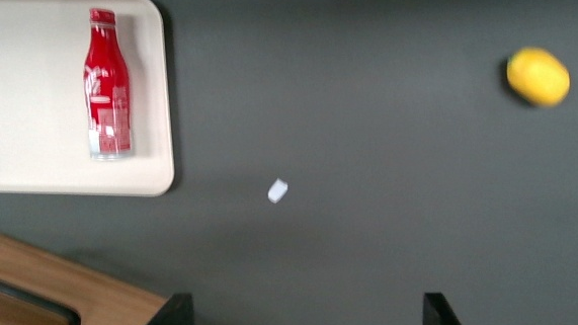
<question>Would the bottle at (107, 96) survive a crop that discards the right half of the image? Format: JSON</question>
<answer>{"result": "yes"}</answer>
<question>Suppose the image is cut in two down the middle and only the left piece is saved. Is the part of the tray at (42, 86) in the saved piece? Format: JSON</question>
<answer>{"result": "yes"}</answer>
